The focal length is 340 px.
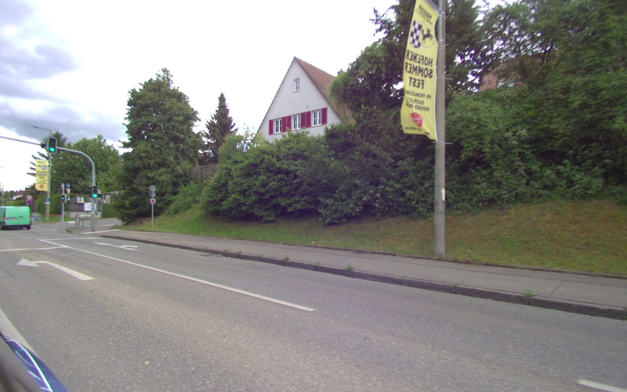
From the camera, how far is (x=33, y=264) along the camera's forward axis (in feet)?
28.7

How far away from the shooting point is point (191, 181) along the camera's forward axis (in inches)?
1039

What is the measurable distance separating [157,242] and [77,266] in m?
6.30

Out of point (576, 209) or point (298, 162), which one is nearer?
point (576, 209)

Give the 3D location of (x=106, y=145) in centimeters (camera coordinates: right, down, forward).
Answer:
(-3165, -749, 5180)

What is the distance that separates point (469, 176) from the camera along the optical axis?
474 inches

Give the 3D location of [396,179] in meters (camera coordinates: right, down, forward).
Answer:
(3.13, -0.62, 13.01)

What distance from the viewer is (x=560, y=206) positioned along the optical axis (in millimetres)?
9716

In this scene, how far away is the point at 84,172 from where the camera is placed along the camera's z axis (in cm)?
4871

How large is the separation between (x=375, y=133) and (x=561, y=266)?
8446 millimetres

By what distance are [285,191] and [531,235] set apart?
30.3 ft

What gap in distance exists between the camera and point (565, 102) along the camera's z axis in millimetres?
10613

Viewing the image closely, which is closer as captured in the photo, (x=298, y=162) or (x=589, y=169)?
(x=589, y=169)

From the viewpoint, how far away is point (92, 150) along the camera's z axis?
50.0 meters

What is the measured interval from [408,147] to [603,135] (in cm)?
606

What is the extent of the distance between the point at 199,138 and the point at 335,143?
1765 centimetres

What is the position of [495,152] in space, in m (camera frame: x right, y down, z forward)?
(5.71, -1.33, 10.87)

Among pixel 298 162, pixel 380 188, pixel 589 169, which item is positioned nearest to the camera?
pixel 589 169

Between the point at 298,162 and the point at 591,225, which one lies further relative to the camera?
the point at 298,162

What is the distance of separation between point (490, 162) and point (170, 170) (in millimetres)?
21428

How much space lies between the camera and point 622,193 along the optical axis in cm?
937

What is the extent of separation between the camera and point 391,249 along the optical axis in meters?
10.5

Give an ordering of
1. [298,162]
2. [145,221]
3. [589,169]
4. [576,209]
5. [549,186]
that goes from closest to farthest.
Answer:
[576,209], [589,169], [549,186], [298,162], [145,221]
